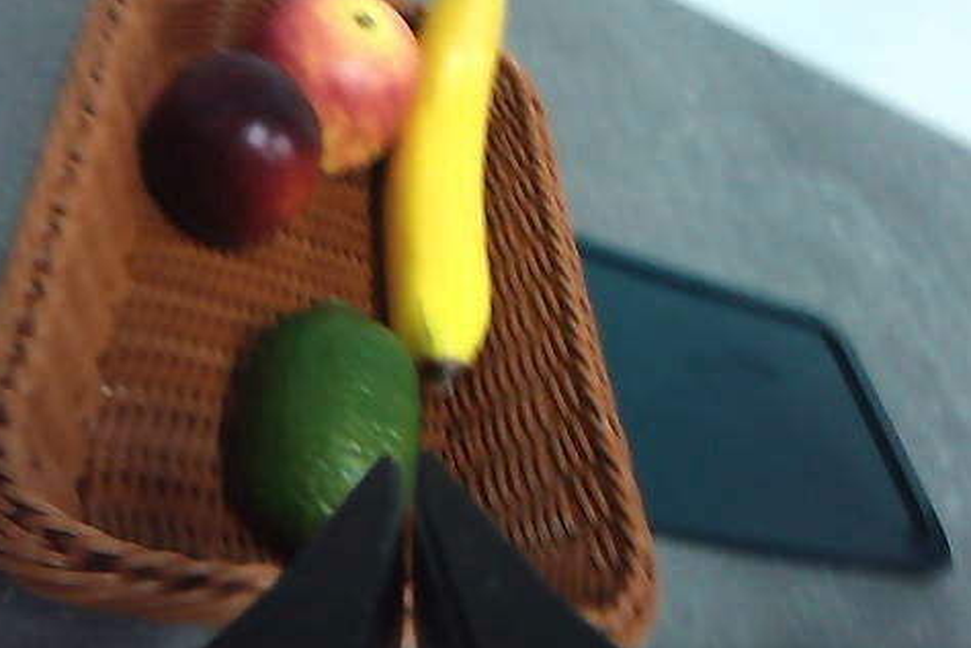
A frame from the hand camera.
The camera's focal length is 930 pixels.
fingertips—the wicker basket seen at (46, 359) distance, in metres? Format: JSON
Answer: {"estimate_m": 0.141}
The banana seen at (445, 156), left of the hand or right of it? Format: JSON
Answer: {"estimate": "right"}
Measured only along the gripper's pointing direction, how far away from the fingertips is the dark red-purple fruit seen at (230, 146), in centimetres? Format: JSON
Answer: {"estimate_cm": 19.8}
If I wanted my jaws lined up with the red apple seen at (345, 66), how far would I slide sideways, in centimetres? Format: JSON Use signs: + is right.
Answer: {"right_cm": -2.5}
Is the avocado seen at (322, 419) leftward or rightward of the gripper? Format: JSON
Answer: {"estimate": "left"}
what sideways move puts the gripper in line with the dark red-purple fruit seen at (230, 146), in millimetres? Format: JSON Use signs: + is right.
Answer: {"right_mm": -60}
